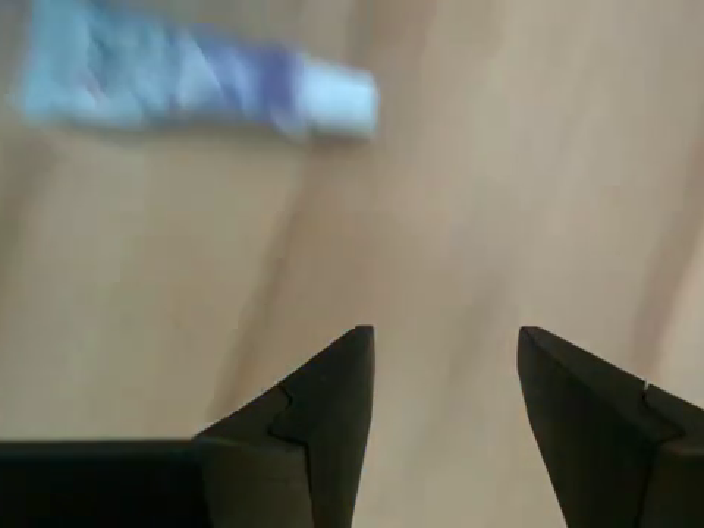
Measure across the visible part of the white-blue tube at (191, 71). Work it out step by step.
Actual span ≈ 10.0 cm
Opposite edges: (25, 58), (377, 87)
Span in pixels = sqrt((377 - 25)^2 + (87 - 58)^2) = 353 px
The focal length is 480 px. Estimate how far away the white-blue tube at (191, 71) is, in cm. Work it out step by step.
Depth = focal length * actual span / span in pixels = 480 * 10.0 / 353 = 13.6 cm
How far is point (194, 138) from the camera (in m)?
0.14
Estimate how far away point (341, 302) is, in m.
0.15
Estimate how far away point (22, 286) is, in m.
0.14
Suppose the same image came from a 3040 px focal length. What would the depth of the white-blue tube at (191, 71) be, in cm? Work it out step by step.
Depth = focal length * actual span / span in pixels = 3040 * 10.0 / 353 = 86.1 cm
